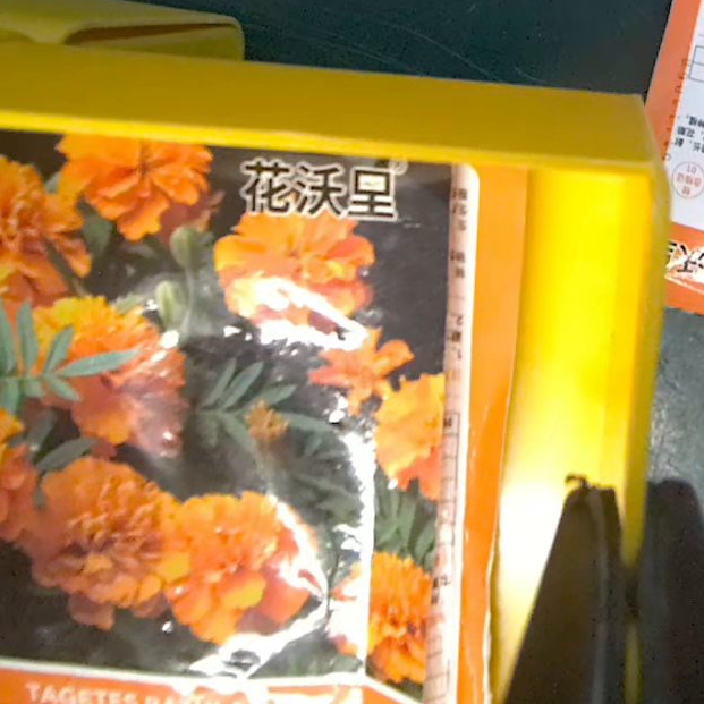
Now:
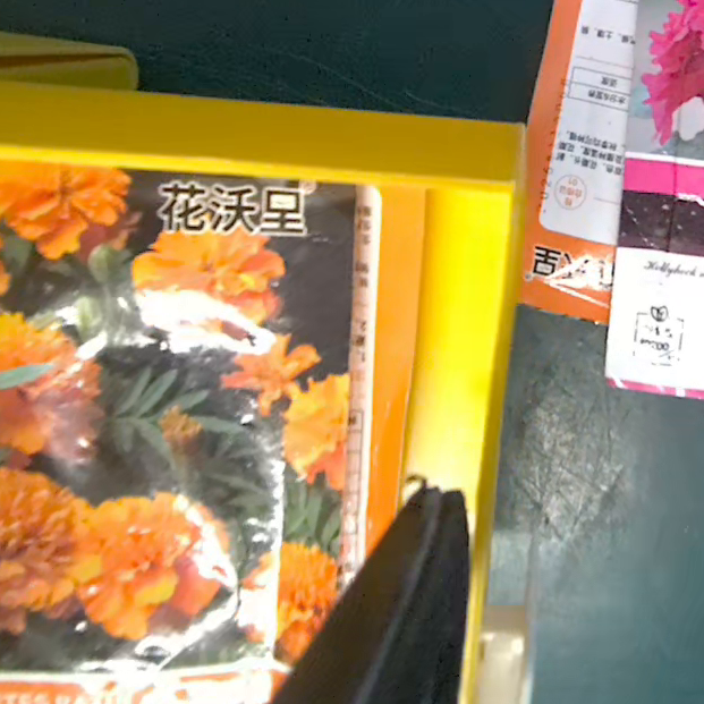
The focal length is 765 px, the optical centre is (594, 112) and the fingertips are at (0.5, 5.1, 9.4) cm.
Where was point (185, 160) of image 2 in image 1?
[270, 136]
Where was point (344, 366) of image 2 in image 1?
[438, 364]
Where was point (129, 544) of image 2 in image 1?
[216, 544]
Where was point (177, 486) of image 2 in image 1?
[264, 486]
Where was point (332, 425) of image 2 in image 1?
[426, 429]
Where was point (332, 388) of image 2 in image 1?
[426, 388]
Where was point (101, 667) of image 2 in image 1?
[190, 669]
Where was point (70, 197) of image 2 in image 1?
[150, 174]
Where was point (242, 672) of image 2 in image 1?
[332, 686]
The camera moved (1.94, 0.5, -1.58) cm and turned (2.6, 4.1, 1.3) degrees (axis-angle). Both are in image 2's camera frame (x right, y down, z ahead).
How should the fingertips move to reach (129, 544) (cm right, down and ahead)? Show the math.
Same point in image 1: (216, 544)
Lens distortion: small
With the camera's turn undone = (216, 544) rotated by (-2.6, -4.1, -1.3) degrees = (144, 619)
Parallax in y = 619 − 544 = 75 px
Pixels from centre = 619 − 112 = 507 px
Depth = (focal length × move down − pixels from centre × move ahead) ÷ parallax = (765 × 0.5 − 507 × (-1.58)) ÷ 75 = (382.5 − (-801.06)) ÷ 75 = 1183.56 ÷ 75 = 15.8 cm
Right of the camera ≈ -9.7 cm
Down from the camera ≈ 8.4 cm
Offset = (right, down, depth) − fingertips = (-9.7, 8.4, 15.8) − (0.5, 5.1, 9.4) = (-10.2, 3.3, 6.4) cm
Between the fingers? no
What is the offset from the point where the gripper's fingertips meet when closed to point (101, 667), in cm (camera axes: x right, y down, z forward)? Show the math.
Same point in image 1: (190, 669)
Lens distortion: small
With the camera's turn undone = (190, 669) rotated by (-2.6, -4.1, -1.3) degrees = (115, 760)
Parallax in y = 760 − 667 = 93 px
Pixels from centre = 760 − 112 = 648 px
Depth = (focal length × move down − pixels from centre × move ahead) ÷ parallax = (765 × 0.5 − 648 × (-1.58)) ÷ 93 = (382.5 − (-1023.84)) ÷ 93 = 1406.34 ÷ 93 = 15.1 cm
Right of the camera ≈ -9.8 cm
Down from the camera ≈ 10.3 cm
Offset = (right, down, depth) − fingertips = (-9.8, 10.3, 15.1) − (0.5, 5.1, 9.4) = (-10.3, 5.2, 5.7) cm
Between the fingers? no
